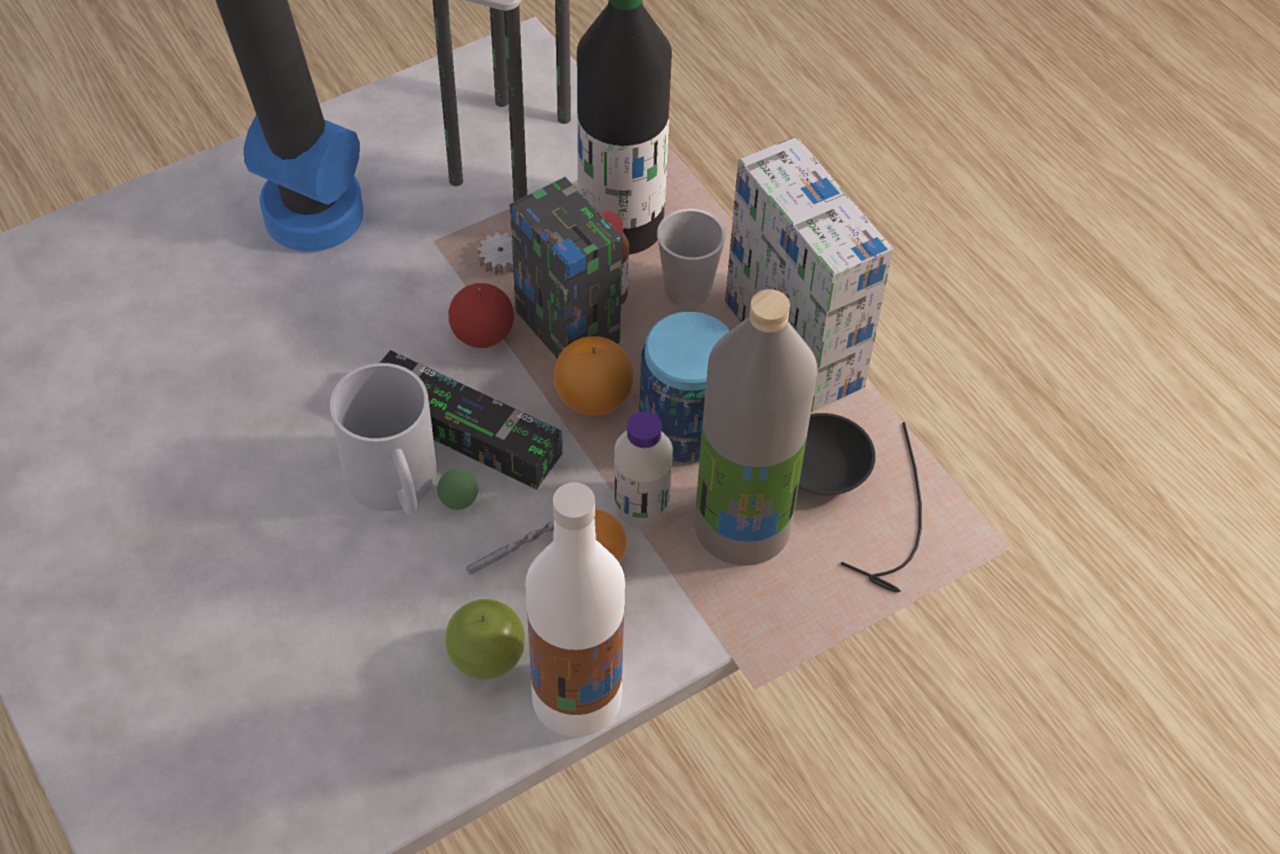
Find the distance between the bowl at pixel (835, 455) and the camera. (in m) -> 1.67 m
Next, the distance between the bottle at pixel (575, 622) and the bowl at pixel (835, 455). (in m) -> 0.41 m
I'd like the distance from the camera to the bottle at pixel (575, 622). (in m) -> 1.35 m
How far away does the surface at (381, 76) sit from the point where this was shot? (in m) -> 2.90 m
